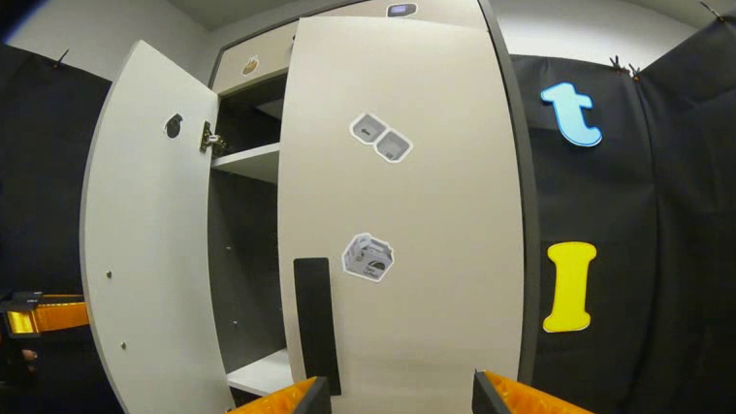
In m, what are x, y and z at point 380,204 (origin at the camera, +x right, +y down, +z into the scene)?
(0.012, -0.003, 0.308)

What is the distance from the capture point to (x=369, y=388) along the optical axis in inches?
11.00

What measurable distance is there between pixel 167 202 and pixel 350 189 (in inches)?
12.25

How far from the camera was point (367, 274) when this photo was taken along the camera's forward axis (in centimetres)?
29.9

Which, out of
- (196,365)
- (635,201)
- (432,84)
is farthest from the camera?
(635,201)

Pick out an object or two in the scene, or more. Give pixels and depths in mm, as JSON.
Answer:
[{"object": "cabinet", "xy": [246, 165], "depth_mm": 525}]

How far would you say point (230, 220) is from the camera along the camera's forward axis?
1.793ft

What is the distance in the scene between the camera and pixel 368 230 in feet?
1.00

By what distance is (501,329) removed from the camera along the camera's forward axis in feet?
0.90

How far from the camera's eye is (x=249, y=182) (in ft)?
2.00

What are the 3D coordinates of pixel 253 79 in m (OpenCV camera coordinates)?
(-0.207, -0.262, 0.489)

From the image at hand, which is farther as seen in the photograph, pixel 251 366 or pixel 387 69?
pixel 251 366

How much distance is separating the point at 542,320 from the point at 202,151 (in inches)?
39.51

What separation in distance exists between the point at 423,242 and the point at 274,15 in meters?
1.98

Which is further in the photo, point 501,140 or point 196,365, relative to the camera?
point 196,365

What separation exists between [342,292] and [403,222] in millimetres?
100

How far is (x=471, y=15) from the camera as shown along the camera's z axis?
0.37m

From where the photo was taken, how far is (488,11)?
356 millimetres
